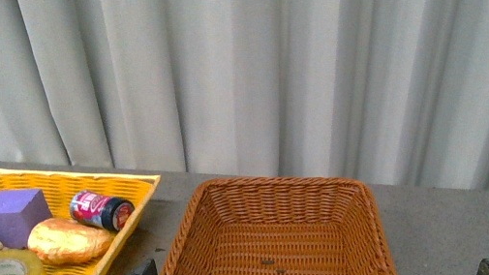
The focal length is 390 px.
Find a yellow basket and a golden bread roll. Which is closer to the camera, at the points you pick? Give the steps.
Yellow basket: at (136, 191), depth ~ 58.4 cm
Golden bread roll: at (60, 240), depth ~ 47.4 cm
Compare the depths: 47.4 < 58.4
Closer to the camera: golden bread roll
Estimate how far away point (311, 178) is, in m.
0.567
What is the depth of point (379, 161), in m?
0.706
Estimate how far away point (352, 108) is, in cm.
67.0
